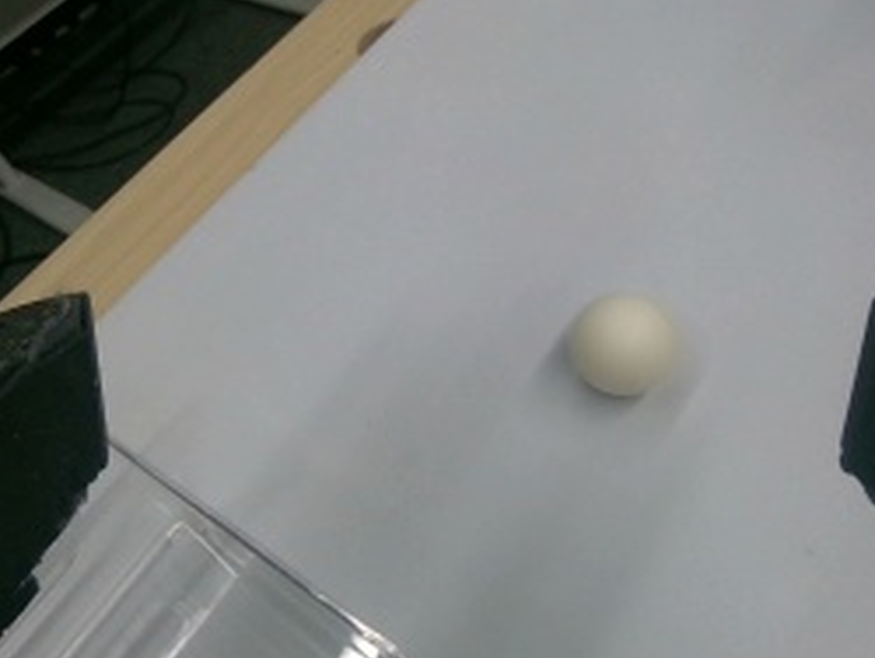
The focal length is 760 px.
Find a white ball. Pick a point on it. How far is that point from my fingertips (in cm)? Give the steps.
Where the fingertips would meet: pixel (470, 320), depth ≈ 11.4 cm
White ball: pixel (624, 341), depth ≈ 28.3 cm
Ahead = object depth - fingertip depth = 28.3 - 11.4 = 16.9 cm
Right of the fingertips ≈ 7.2 cm
Down from the fingertips ≈ 1.9 cm
Straight-line distance = sqrt(ahead^2 + right^2 + down^2) = sqrt(16.9^2 + 7.2^2 + 1.9^2) = 18.5 cm
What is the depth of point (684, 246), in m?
0.346
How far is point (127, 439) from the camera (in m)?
0.354
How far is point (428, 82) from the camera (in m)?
0.459
